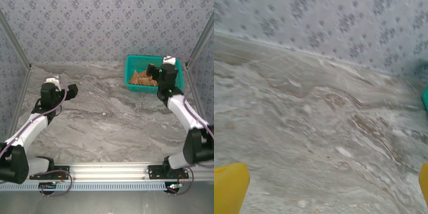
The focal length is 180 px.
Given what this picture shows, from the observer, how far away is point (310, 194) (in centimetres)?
26.5

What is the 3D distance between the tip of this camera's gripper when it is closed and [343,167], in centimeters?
22.7

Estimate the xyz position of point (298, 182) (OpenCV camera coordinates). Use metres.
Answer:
(-0.035, 0.117, 0.270)

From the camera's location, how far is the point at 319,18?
0.407m

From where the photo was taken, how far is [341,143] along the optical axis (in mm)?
333

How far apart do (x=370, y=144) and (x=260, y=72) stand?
274mm

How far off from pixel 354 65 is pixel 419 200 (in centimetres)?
35.5

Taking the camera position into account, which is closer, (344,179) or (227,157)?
(227,157)

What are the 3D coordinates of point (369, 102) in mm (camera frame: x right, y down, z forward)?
(119, -13, 425)

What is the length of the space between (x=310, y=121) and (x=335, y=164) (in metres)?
0.092

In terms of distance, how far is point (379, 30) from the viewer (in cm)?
43.3

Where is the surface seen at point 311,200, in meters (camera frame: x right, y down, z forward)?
(-0.014, 0.139, 0.261)

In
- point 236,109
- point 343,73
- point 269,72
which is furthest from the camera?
point 343,73

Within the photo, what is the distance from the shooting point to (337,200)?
27.1 centimetres

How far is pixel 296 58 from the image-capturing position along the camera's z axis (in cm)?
43.6

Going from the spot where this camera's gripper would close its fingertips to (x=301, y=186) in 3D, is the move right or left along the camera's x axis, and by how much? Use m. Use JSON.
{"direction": "left", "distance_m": 0.036}

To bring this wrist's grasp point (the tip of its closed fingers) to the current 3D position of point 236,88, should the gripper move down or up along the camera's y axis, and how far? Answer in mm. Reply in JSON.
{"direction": "up", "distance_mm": 70}

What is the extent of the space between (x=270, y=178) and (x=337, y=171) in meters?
0.109

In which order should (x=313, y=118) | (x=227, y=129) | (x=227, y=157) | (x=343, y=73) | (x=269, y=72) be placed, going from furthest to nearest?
1. (x=343, y=73)
2. (x=269, y=72)
3. (x=313, y=118)
4. (x=227, y=129)
5. (x=227, y=157)

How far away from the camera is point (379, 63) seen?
518 millimetres

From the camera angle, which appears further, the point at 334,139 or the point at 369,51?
the point at 369,51

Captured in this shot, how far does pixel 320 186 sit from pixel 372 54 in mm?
381

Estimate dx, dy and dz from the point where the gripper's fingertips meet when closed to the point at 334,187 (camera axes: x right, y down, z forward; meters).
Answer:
(0.015, 0.095, 0.188)

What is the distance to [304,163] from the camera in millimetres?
291

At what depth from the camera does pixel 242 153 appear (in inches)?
10.68

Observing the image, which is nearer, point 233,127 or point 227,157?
point 227,157

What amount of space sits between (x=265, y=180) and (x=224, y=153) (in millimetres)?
71
